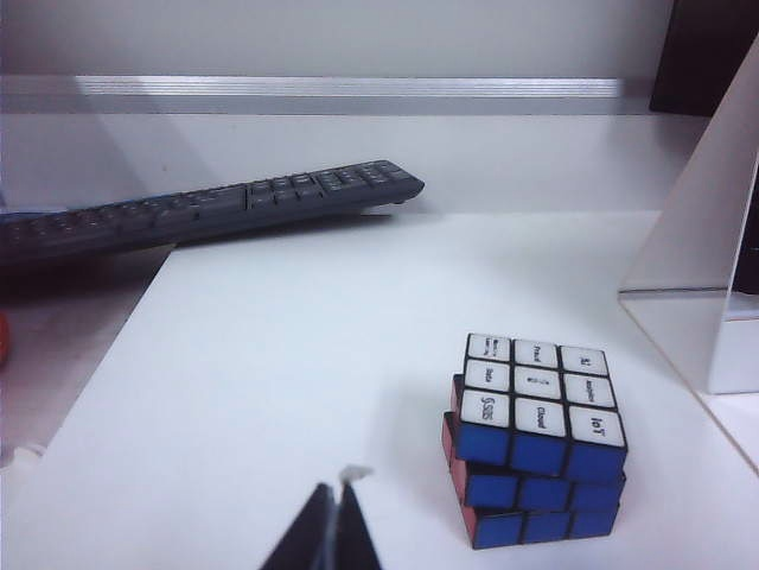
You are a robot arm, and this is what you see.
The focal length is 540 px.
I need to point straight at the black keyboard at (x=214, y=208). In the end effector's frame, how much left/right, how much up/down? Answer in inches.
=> 5.5 in to the left, then 3.2 in down.
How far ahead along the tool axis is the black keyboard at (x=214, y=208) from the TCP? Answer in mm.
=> 355 mm.
